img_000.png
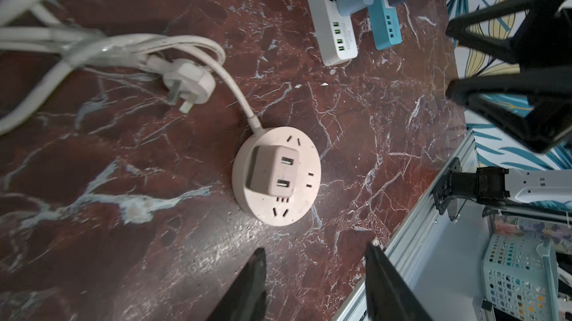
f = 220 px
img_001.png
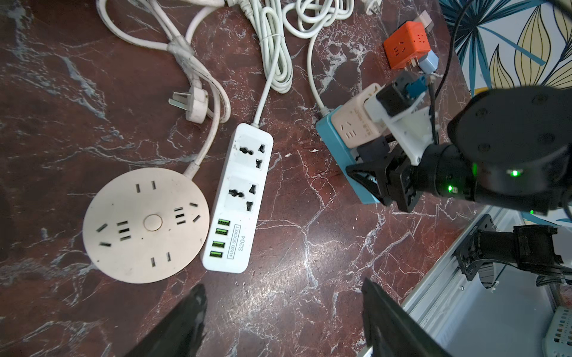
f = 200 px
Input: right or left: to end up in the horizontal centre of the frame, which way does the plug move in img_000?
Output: Right
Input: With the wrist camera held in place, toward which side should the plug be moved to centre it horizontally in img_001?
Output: Right
